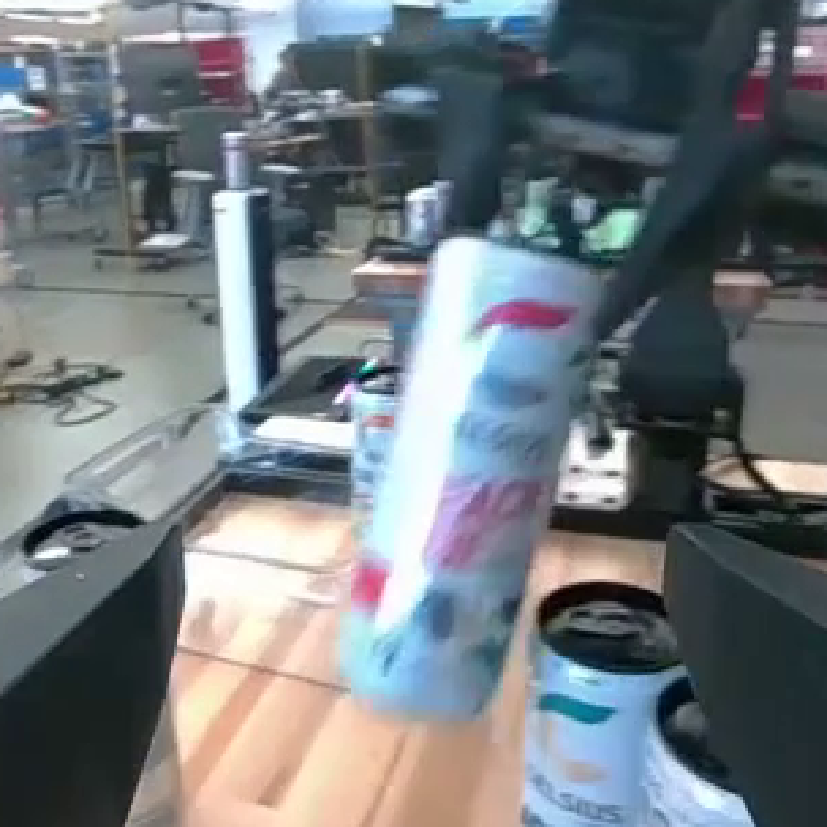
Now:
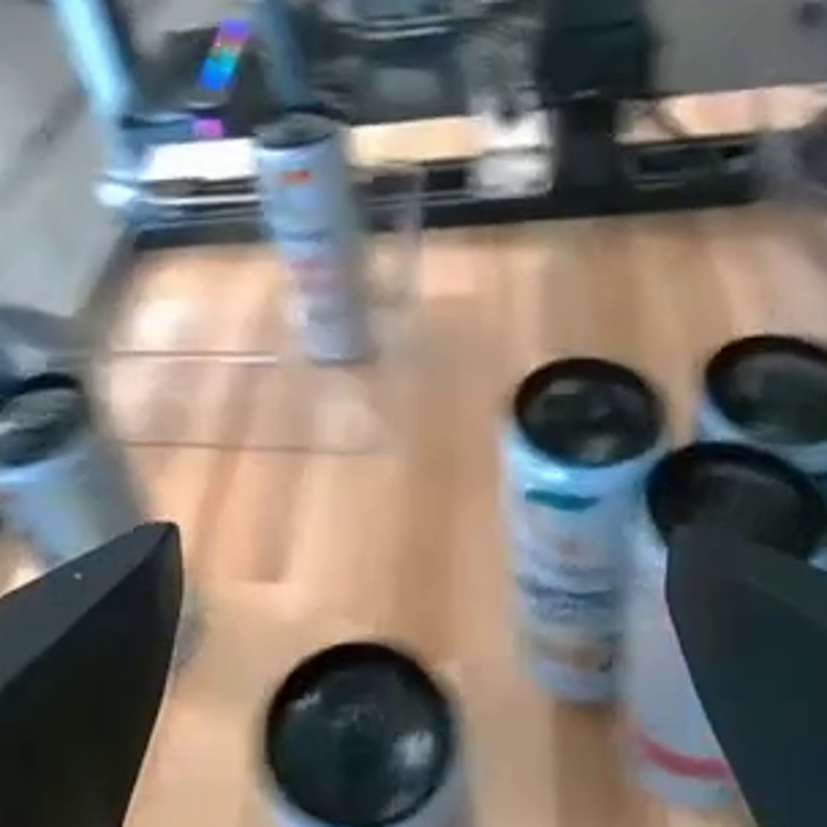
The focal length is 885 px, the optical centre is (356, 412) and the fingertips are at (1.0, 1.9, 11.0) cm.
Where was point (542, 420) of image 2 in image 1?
[565, 629]
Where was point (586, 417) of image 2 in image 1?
[611, 631]
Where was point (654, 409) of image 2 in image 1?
[680, 637]
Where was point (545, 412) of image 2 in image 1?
[570, 622]
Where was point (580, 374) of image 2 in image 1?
[616, 598]
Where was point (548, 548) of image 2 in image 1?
[556, 770]
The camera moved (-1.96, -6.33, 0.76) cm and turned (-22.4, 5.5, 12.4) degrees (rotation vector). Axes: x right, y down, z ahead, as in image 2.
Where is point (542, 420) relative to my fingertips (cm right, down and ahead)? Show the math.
Same point in image 1: (565, 629)
Lens distortion: small
With the camera's turn undone = (565, 629) rotated by (22.4, -5.5, -12.4) degrees = (478, 240)
Shift in y = 240 - 420 = -180 px
Pixels from centre = 240 - 412 = -172 px
Depth = (focal length × move down - pixels from centre × move ahead) / shift = (885 × (-6.33) - (-172) × 0.76) / (-180) = (-5602.05 - (-130.72)) / (-180) = -5471.33 / (-180) = 30.4 cm
Right of the camera = (x - centre x) × depth / focal length = (542 - 356) × 30.4 / 885 = 6.4 cm
Down from the camera = (y - centre y) × depth / focal length = (420 - 412) × 30.4 / 885 = 0.3 cm
Offset = (right, down, depth) - fingertips = (6.4, 0.3, 30.4) - (1.0, 1.9, 11.0) = (5.4, -1.6, 19.4) cm
Between the fingers? no
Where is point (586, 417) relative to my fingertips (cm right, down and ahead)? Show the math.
Same point in image 1: (611, 631)
Lens distortion: small
With the camera's turn undone = (611, 631) rotated by (22.4, -5.5, -12.4) degrees = (522, 232)
Shift in y = 232 - 417 = -185 px
Pixels from centre = 232 - 412 = -180 px
Depth = (focal length × move down - pixels from centre × move ahead) / shift = (885 × (-6.33) - (-180) × 0.76) / (-185) = (-5602.05 - (-136.8)) / (-185) = -5465.25 / (-185) = 29.5 cm
Right of the camera = (x - centre x) × depth / focal length = (586 - 356) × 29.5 / 885 = 7.7 cm
Down from the camera = (y - centre y) × depth / focal length = (417 - 412) × 29.5 / 885 = 0.2 cm
Offset = (right, down, depth) - fingertips = (7.7, 0.2, 29.5) - (1.0, 1.9, 11.0) = (6.7, -1.7, 18.5) cm
Between the fingers? no
